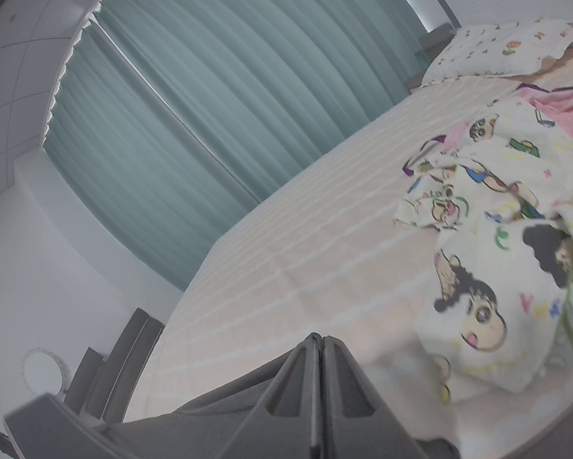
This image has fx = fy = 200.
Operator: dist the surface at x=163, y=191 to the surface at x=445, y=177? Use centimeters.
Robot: 195.7 centimetres
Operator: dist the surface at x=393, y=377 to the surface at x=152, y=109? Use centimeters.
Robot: 191.7 centimetres
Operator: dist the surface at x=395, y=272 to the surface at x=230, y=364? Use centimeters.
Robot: 29.3 centimetres
